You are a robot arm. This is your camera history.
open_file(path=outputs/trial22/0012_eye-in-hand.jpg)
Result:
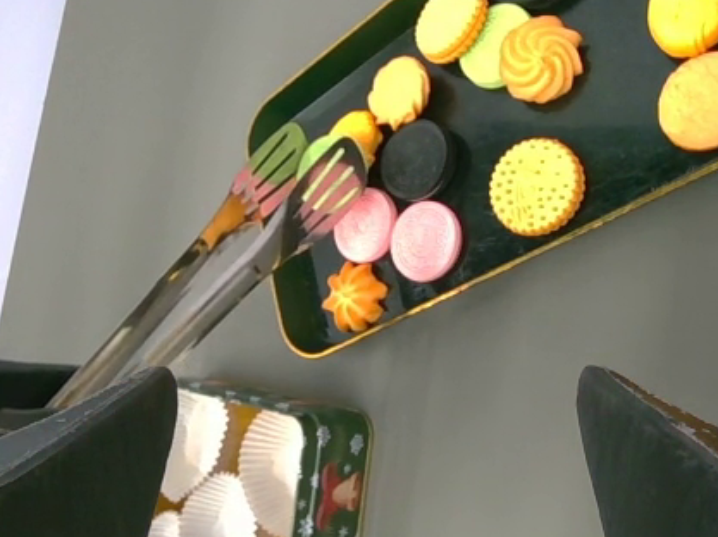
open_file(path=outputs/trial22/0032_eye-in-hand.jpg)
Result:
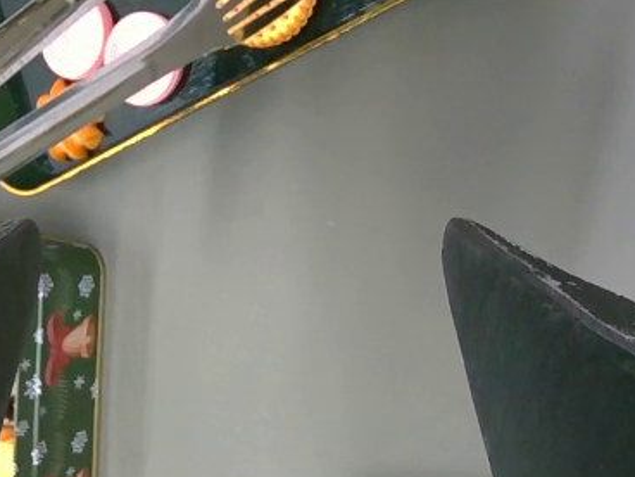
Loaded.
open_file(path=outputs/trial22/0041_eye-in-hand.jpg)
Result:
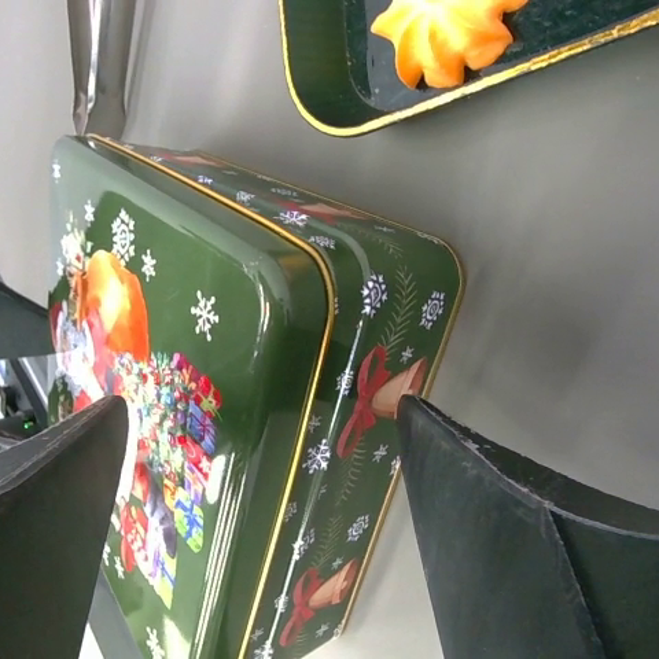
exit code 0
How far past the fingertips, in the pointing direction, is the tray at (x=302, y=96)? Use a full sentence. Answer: The axial distance from the jaws to the tray at (x=302, y=96) is 8.5 cm.
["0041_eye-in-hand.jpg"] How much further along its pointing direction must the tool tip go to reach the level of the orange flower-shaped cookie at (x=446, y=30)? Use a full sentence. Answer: Ignoring sideways offset, the orange flower-shaped cookie at (x=446, y=30) is ahead of the fingertips along the gripper's pointing direction by 7.0 cm.
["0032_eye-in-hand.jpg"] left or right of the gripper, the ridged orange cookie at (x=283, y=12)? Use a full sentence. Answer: For alignment with the ridged orange cookie at (x=283, y=12), the direction of travel is right.
